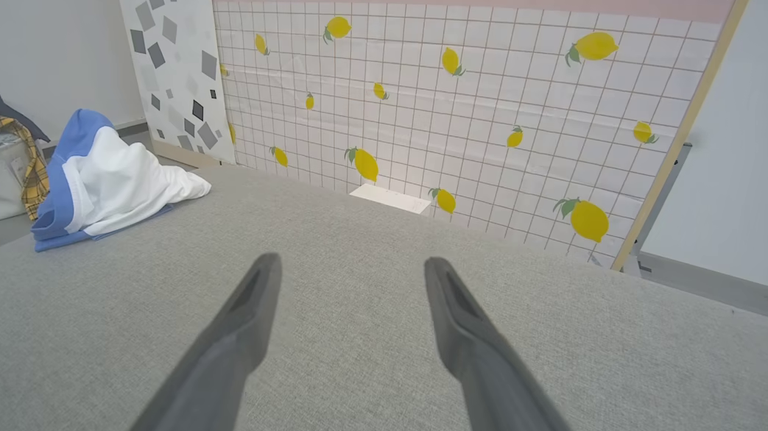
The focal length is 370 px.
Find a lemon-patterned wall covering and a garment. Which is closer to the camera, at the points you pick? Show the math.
Lemon-patterned wall covering: pixel (495, 103), depth ~ 82.3 cm
Garment: pixel (112, 184), depth ~ 43.1 cm
Depths: 43.1 < 82.3
Closer: garment
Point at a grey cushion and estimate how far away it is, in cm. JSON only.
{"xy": [26, 353], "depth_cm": 30.0}
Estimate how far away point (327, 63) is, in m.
1.004
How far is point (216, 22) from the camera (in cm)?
114.3
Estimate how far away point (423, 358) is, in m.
0.284
